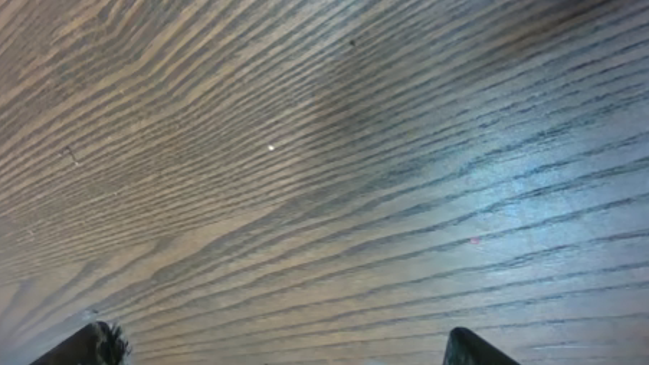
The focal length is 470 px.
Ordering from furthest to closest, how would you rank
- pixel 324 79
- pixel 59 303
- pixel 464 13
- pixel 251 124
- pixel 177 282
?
pixel 59 303 → pixel 177 282 → pixel 251 124 → pixel 324 79 → pixel 464 13

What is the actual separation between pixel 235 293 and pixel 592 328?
14.6cm

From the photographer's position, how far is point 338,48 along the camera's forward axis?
0.432 ft

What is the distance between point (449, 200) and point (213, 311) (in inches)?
5.82

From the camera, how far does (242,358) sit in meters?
0.259

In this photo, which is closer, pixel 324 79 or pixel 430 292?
pixel 324 79

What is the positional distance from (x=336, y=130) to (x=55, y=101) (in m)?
0.127

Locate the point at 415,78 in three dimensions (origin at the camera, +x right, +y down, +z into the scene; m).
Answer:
(0.024, -0.028, 0.129)

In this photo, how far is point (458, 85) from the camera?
12.6 centimetres

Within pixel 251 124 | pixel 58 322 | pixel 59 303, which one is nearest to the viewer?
pixel 251 124

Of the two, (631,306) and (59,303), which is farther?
(59,303)

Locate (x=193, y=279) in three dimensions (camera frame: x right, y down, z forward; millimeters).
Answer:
(-66, 49, 231)

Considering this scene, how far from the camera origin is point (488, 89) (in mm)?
124

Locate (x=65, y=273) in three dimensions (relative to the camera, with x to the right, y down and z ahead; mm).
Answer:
(-165, 58, 284)

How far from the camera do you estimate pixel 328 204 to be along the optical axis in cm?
16.8

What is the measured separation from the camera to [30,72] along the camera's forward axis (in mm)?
185

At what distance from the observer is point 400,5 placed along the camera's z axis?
0.119 metres

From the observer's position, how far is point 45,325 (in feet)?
1.159

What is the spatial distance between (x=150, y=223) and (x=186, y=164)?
5.1cm

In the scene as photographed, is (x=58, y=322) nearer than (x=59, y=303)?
No

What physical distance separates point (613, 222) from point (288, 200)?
0.331 ft

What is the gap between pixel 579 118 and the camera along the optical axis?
0.121 m
